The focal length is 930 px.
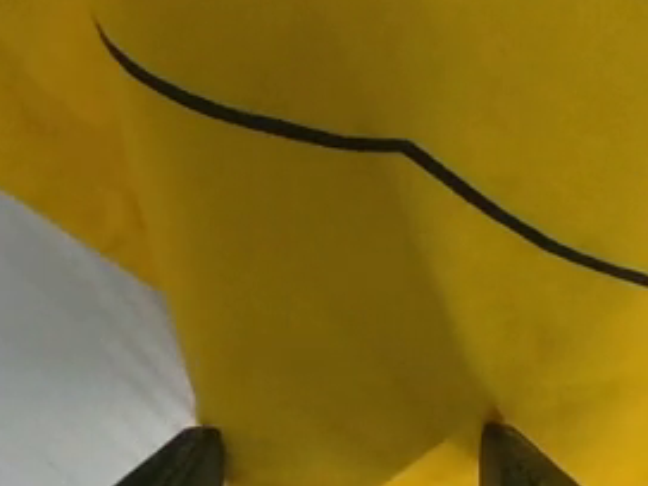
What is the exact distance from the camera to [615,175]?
0.430 ft

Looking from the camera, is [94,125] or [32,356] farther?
[32,356]

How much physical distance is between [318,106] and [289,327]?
37 mm

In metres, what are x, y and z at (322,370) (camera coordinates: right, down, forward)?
(0.000, 0.020, 0.146)

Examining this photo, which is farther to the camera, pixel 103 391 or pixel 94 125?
pixel 103 391

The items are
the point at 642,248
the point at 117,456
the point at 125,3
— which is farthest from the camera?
the point at 117,456

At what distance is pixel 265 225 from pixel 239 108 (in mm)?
18

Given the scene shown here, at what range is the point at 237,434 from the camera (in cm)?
15.2

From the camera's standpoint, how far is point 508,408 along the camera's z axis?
6.04 inches

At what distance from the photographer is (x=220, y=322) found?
0.138m

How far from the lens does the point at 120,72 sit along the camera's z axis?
4.50 inches

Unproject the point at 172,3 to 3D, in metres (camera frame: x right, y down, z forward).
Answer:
(-0.017, -0.027, 0.110)

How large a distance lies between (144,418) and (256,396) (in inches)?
0.84

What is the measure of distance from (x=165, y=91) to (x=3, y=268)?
3.8 centimetres

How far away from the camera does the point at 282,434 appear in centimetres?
15.2

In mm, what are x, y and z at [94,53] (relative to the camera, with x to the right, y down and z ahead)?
(-27, -22, 113)

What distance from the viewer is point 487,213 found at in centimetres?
13.3

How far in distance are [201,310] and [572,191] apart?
56 millimetres

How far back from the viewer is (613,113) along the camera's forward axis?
0.126 metres

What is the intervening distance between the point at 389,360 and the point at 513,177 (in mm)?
36

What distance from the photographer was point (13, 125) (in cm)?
11.8

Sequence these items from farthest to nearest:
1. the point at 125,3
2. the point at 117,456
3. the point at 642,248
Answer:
the point at 117,456
the point at 642,248
the point at 125,3

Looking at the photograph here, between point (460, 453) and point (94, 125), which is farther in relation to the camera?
point (460, 453)
